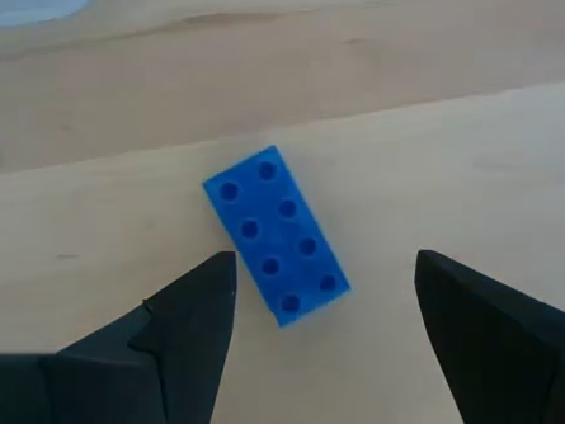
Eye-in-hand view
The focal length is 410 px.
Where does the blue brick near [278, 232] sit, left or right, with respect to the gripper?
Left, no doubt.
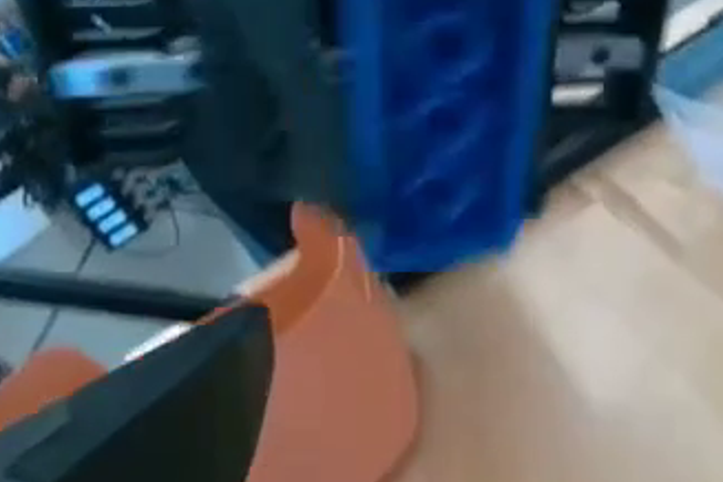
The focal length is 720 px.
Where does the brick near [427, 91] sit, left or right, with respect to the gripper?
Left, no doubt.
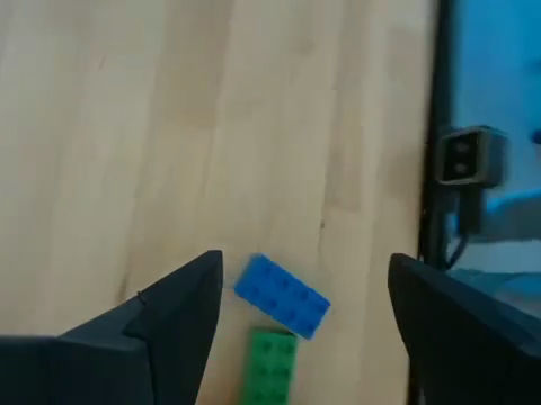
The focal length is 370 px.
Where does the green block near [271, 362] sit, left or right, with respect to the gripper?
Left, no doubt.
